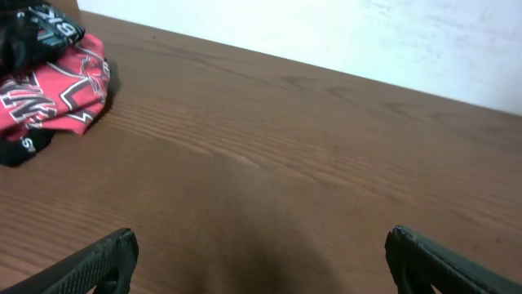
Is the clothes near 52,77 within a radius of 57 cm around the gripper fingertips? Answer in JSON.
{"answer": true}
